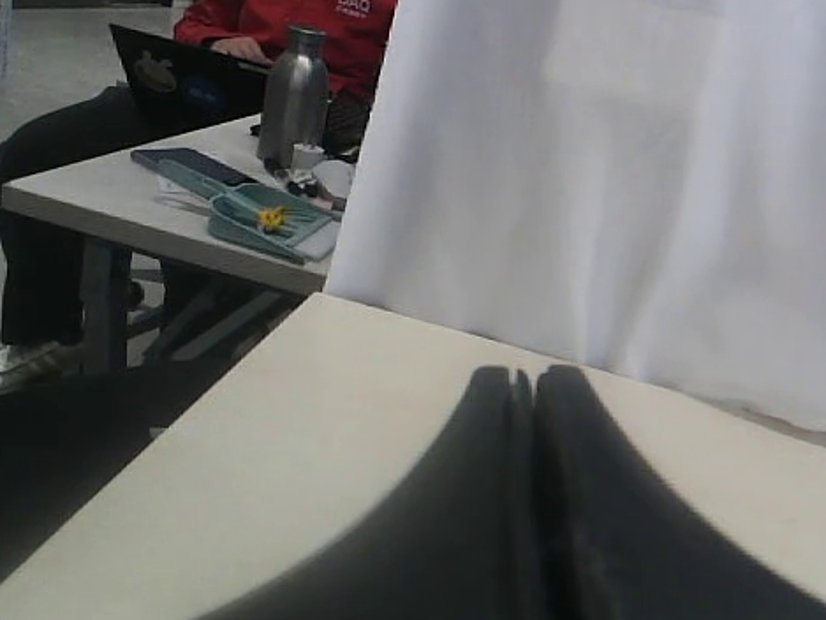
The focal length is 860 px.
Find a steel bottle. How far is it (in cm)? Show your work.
Location: (298, 92)
Opposite edges: (285, 177), (307, 27)
Span in pixels = sqrt((307 - 285)^2 + (177 - 27)^2) = 152 px
Real span: about 17.7 cm
Depth = focal length * real span / span in pixels = 860 * 17.7 / 152 = 100.1 cm
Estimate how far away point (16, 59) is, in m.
3.472
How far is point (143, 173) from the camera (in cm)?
86.5
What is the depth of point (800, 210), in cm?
61.3
